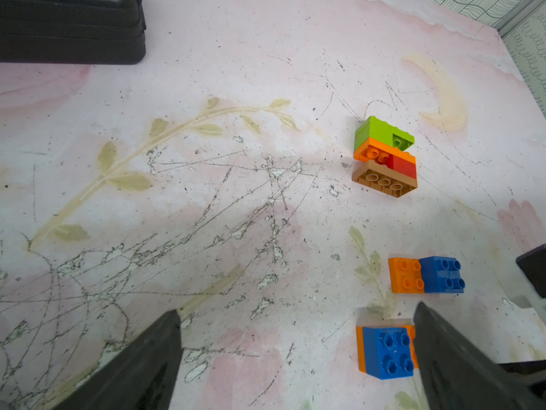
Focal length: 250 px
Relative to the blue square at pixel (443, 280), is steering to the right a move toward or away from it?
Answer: Toward.
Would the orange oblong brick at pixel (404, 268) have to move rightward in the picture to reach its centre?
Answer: No.
